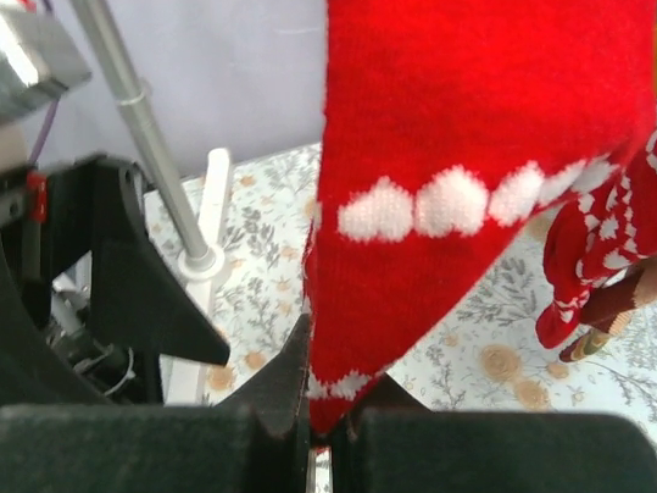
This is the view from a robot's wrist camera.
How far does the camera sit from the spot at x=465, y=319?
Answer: 50.4cm
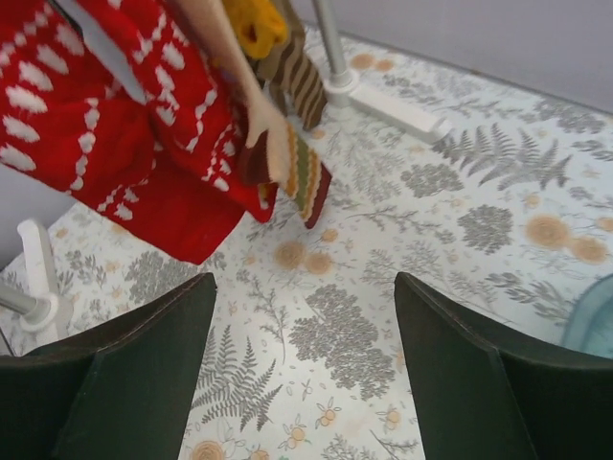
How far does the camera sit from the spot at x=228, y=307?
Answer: 45.4cm
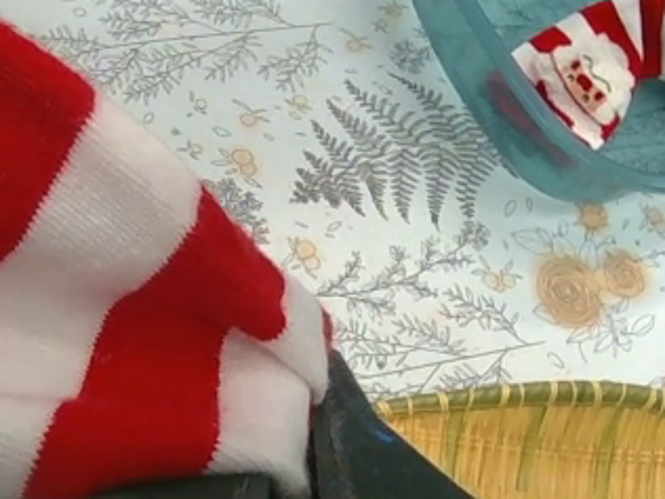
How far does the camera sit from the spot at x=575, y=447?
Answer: 40.7cm
